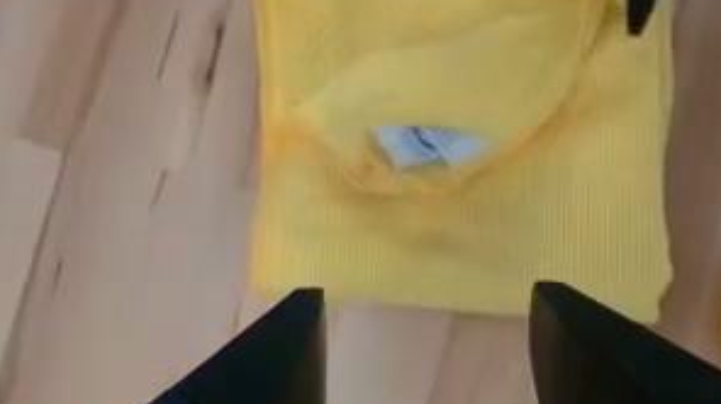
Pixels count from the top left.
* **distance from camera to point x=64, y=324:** 13 inches
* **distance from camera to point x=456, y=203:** 12 inches
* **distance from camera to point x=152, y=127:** 13 inches
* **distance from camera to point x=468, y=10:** 12 inches
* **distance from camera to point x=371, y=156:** 12 inches
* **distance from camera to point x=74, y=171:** 13 inches
